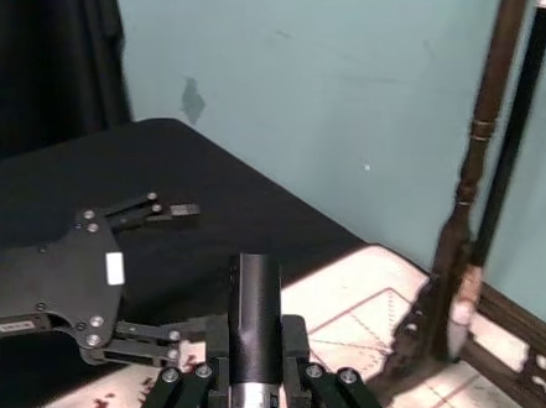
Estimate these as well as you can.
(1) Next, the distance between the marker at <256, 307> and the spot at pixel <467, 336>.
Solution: 0.216 m
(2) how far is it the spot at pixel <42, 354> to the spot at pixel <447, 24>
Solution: 0.401 m
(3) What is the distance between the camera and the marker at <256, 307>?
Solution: 0.165 m
